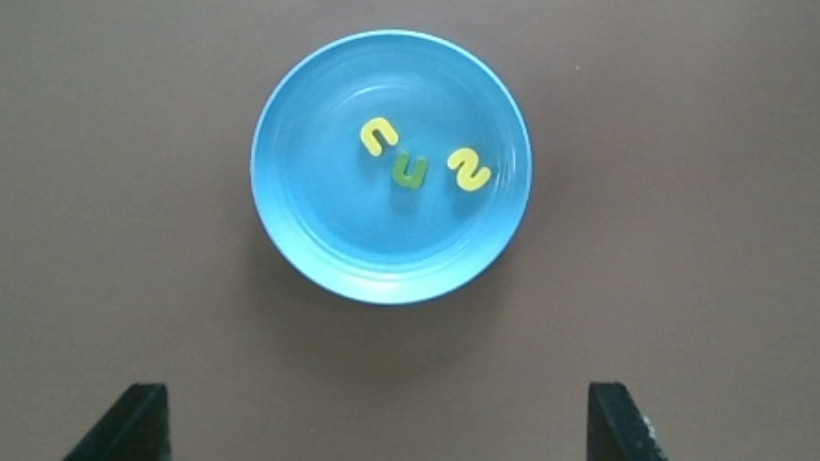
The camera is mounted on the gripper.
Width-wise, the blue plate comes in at 198 mm.
